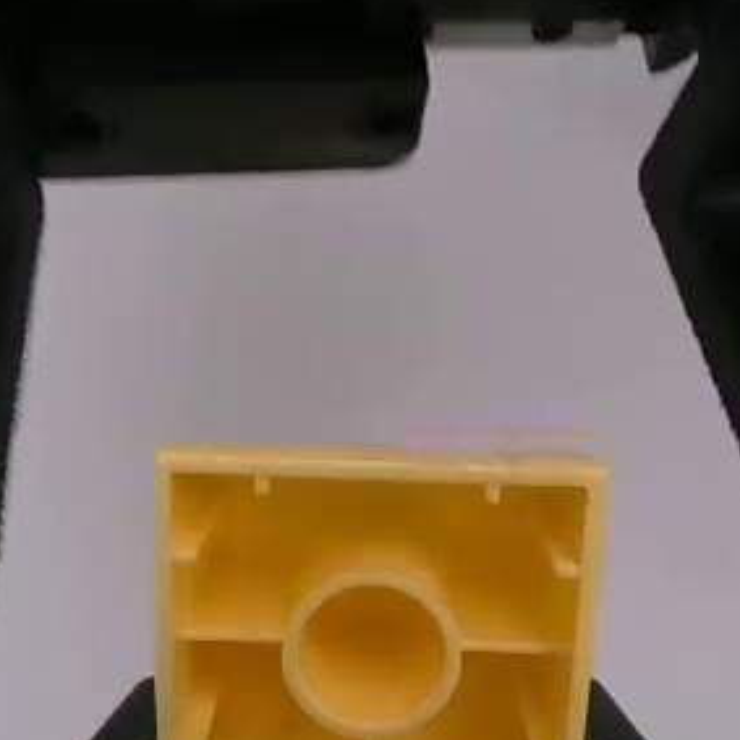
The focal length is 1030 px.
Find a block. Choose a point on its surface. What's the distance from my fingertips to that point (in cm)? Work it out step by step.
Where the fingertips would meet: pixel (349, 738), depth: about 9.5 cm
Block: pixel (377, 618), depth: about 8.6 cm
Ahead = object depth - fingertip depth = 8.6 - 9.5 = -0.9 cm
Right of the fingertips: about 0.2 cm
Down from the fingertips: about -1.3 cm
Distance = sqrt(ahead^2 + right^2 + down^2) = sqrt((-0.9)^2 + 0.2^2 + (-1.3)^2) = 1.6 cm
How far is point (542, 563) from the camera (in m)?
0.085
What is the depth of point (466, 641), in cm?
8.2
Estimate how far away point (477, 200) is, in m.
0.375
